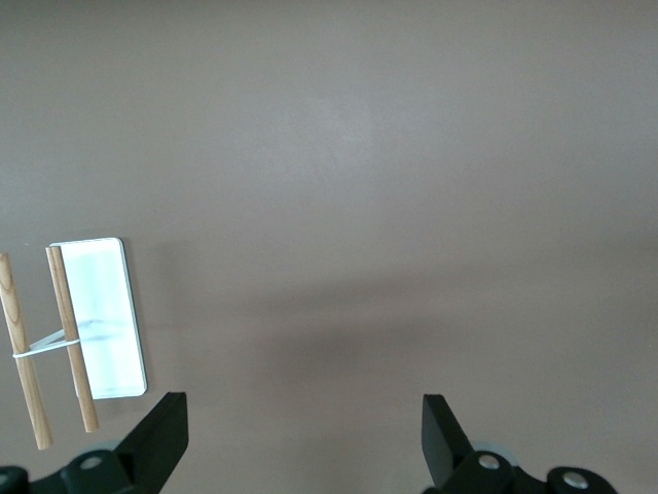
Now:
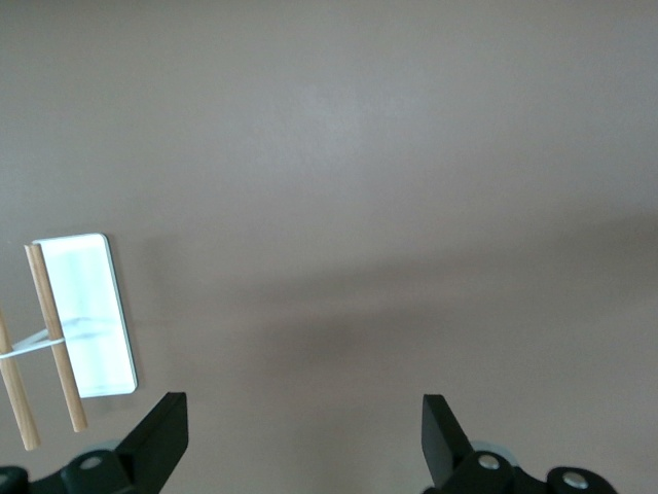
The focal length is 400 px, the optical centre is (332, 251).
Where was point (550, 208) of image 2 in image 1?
[558, 221]
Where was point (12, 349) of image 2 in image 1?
[30, 348]
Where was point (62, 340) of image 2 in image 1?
[77, 341]
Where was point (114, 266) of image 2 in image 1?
[129, 269]
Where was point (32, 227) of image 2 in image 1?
[49, 230]
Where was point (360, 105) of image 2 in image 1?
[373, 117]
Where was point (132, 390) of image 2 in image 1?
[141, 393]
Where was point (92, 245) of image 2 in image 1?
[107, 248]
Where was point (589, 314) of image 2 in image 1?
[597, 327]
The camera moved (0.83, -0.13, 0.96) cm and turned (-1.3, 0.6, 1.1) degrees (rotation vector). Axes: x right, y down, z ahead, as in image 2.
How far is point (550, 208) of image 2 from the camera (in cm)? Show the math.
In image 1: (558, 221)
Lens distortion: small
With the camera's turn undone = (558, 221) rotated by (1.3, -0.6, -1.1) degrees = (552, 208)
Shift in x = 552 − 550 = 2 px, too small to triangulate
Depth by eye ≈ 53.4 cm
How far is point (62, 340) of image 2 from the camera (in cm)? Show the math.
In image 1: (77, 341)
Lens distortion: small
With the camera's turn undone = (77, 341) rotated by (1.3, -0.6, -1.1) degrees = (74, 337)
Shift in x = 74 − 62 = 12 px
Pixels from centre = 74 − 332 = -258 px
Depth = (focal length × move right − pixels from centre × move ahead) ÷ shift = (400 × 0.83 − (-258) × 0.96) ÷ 12 = (332 − (-247.68)) ÷ 12 = 579.68 ÷ 12 = 48.3 cm
